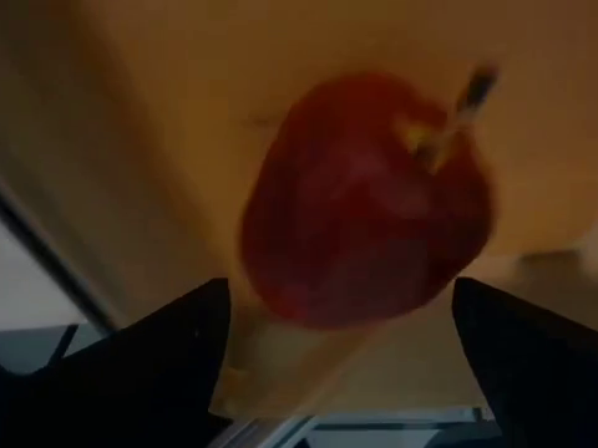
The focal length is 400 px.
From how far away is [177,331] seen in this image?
7.6 cm

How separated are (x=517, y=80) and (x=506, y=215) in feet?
0.199

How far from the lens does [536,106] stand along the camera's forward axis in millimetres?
146

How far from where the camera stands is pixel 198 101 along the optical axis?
0.545 ft

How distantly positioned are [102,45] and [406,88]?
0.380ft

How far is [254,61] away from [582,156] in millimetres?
132

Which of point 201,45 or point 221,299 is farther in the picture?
point 201,45

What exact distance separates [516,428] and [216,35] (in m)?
0.150

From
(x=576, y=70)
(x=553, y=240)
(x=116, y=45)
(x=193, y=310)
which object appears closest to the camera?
(x=193, y=310)

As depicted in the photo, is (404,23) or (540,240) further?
(540,240)

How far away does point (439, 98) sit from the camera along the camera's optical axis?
15.0 centimetres

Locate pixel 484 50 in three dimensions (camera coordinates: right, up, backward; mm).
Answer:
(64, 60, -137)

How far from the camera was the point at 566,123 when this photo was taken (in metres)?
0.148

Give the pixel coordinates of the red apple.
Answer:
(364,200)

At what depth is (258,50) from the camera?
0.491 feet

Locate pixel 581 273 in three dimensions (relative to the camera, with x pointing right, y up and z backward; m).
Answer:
(0.135, -0.024, -0.187)

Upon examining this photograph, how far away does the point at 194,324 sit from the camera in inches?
3.24

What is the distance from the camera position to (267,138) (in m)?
0.173
